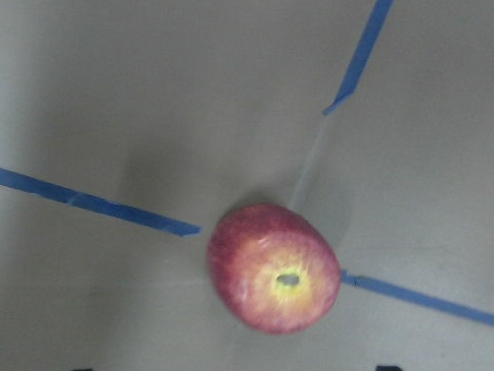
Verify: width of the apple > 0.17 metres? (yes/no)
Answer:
No.
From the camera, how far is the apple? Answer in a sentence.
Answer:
The apple lies at roughly 0.239 metres from the camera.
